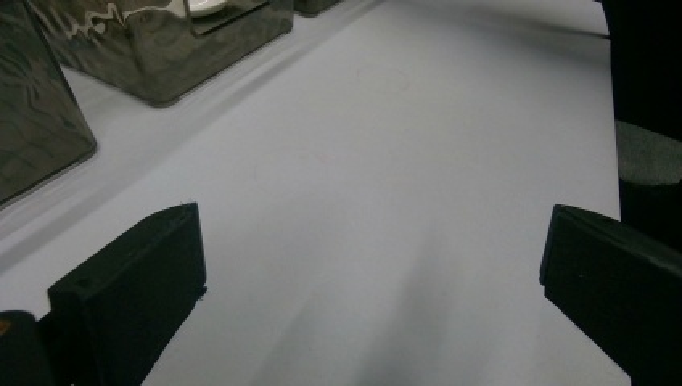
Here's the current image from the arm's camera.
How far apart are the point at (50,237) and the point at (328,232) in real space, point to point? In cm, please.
about 12.1 cm

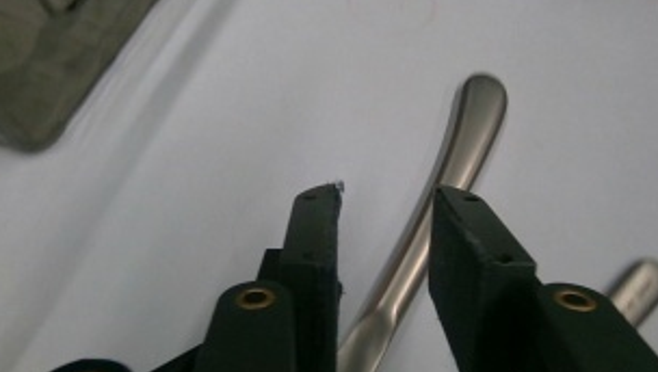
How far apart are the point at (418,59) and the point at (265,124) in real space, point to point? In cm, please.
about 7.1 cm

